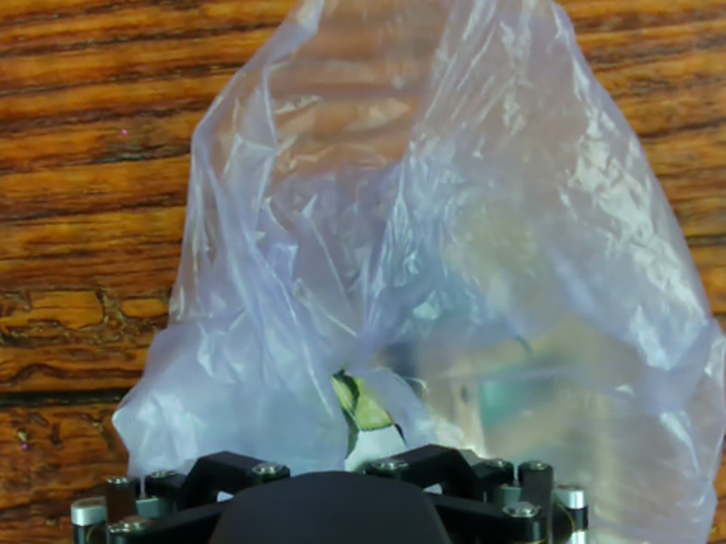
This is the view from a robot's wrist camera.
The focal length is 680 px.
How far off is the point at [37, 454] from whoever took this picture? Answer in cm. approximately 37.2 centimetres
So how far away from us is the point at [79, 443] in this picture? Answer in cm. approximately 37.4 centimetres
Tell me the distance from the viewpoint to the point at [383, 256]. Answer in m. approximately 0.296 metres
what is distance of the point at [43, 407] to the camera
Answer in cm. approximately 37.2 centimetres
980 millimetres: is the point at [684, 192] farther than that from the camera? no
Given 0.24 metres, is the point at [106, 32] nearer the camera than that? no
